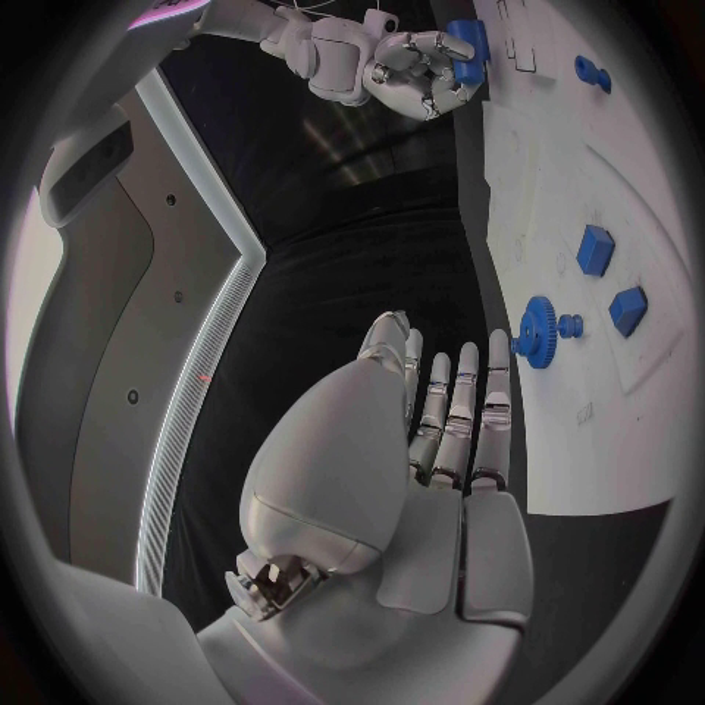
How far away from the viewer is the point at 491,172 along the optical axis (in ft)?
0.67

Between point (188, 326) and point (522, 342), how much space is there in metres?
1.52

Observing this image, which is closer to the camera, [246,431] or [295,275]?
[246,431]

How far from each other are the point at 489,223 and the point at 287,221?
1.38 meters

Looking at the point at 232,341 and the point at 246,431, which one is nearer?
the point at 246,431

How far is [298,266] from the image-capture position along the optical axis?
3.879ft

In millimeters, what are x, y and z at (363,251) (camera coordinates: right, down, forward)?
(44, -420, 966)

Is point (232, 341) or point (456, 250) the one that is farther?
point (232, 341)

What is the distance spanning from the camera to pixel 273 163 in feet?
3.16

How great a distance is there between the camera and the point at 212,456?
0.85 meters

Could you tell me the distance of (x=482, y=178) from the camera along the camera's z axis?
0.25 metres

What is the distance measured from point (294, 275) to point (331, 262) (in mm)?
268

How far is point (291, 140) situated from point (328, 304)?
821mm

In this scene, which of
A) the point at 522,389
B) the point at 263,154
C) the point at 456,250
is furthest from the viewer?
the point at 263,154

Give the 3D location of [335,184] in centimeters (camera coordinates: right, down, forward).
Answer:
(-11.3, -80.1, 100.5)

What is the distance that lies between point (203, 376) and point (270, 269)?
0.78 m

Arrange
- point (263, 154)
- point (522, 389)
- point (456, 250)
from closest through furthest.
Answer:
point (522, 389), point (456, 250), point (263, 154)

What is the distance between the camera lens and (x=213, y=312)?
116.0cm

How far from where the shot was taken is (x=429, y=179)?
0.84 metres

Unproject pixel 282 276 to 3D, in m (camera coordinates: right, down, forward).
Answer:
(-0.474, -0.409, 1.220)

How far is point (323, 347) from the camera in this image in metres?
0.82

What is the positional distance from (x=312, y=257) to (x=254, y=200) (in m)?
0.64

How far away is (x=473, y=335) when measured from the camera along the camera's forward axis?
57.0 centimetres
